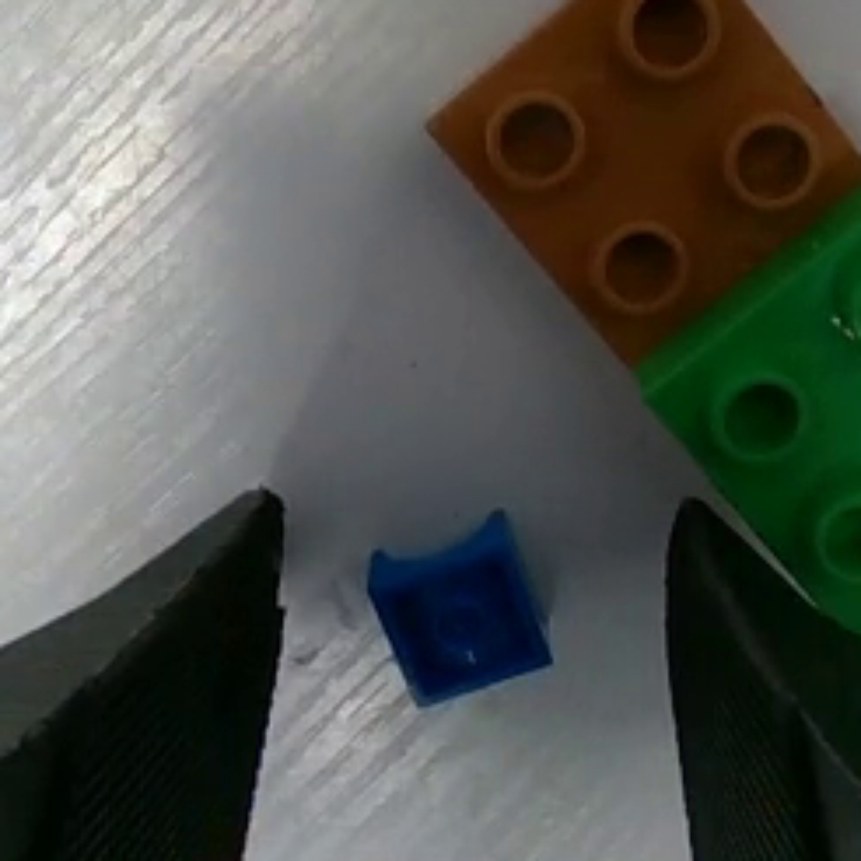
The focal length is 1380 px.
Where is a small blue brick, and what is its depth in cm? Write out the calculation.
Position in the image: (463, 614)
Edges: (389, 633), (526, 587)
Size in the image = sqrt((526 - 389)^2 + (633 - 587)^2) = 145 px
True size ≈ 1.6 cm
Distance from the camera = focal length * true size / size in the image = 1380 * 1.6 / 145 = 15.2 cm
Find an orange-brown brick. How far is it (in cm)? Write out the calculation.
Position in the image: (649, 141)
Edges: (550, 19), (754, 268)
Size in the image = sqrt((754 - 550)^2 + (268 - 19)^2) = 322 px
True size ≈ 3.1 cm
Distance from the camera = focal length * true size / size in the image = 1380 * 3.1 / 322 = 13.3 cm
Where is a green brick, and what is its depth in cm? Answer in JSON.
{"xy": [859, 404], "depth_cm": 13.1}
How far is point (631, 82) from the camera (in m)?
0.13
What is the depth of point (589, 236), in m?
0.13
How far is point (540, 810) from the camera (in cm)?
16.2
